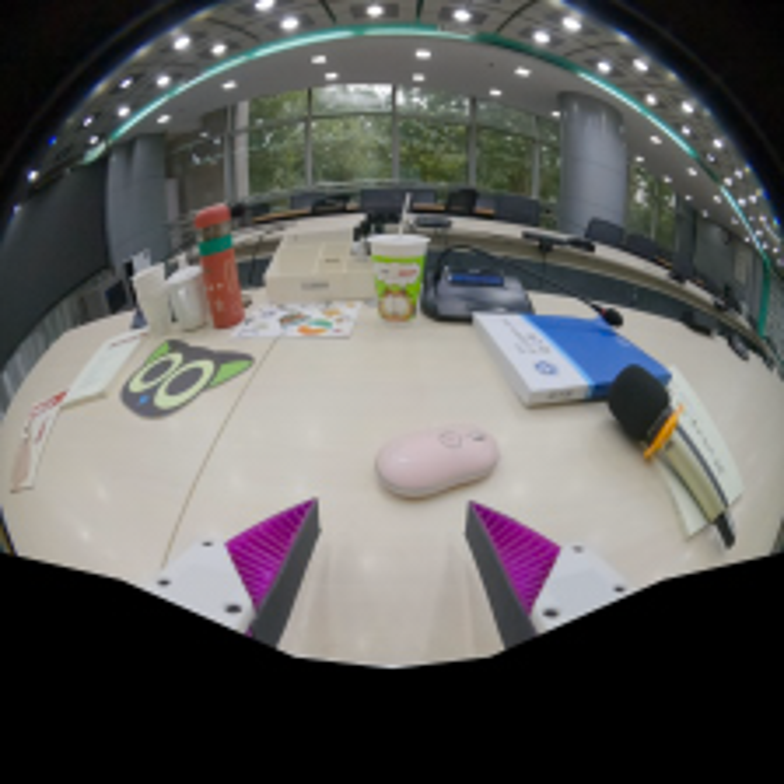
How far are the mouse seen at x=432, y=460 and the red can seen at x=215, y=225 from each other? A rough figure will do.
roughly 47 centimeters
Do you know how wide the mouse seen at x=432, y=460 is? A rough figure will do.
roughly 5 centimeters
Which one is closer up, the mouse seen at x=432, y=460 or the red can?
the mouse
